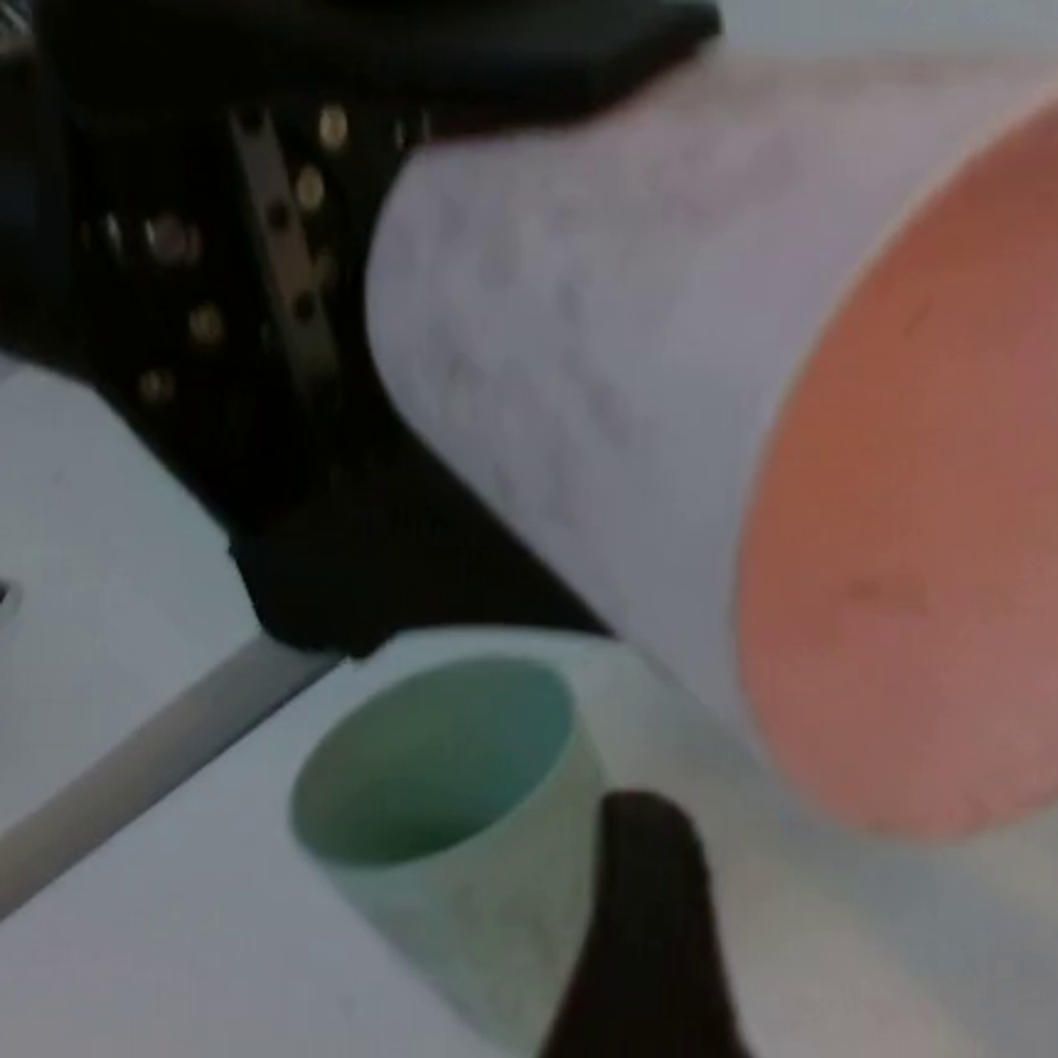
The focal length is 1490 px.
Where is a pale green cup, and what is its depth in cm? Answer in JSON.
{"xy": [451, 798], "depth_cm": 41.5}
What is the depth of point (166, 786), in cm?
65.4
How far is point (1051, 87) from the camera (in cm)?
11.3
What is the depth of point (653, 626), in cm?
13.7
